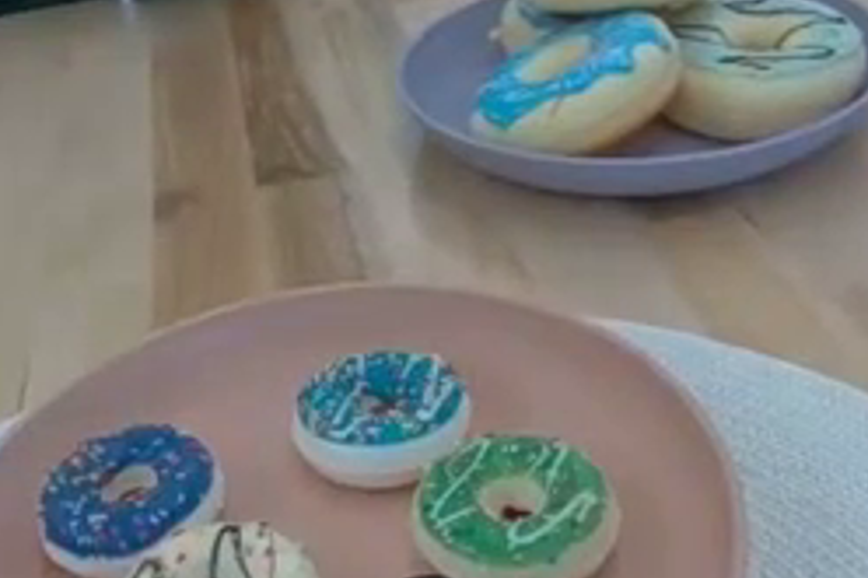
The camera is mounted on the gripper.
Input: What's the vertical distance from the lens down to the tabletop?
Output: 8.5 in.
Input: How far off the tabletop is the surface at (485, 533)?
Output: 0.8 in.
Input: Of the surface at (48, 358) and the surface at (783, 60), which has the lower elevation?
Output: The surface at (48, 358).
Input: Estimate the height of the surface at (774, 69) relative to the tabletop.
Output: 1.2 in.
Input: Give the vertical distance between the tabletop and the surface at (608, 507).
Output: 0.8 in.
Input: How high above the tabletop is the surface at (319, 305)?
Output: 0.9 in.
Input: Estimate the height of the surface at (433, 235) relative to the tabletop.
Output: 0.0 in.
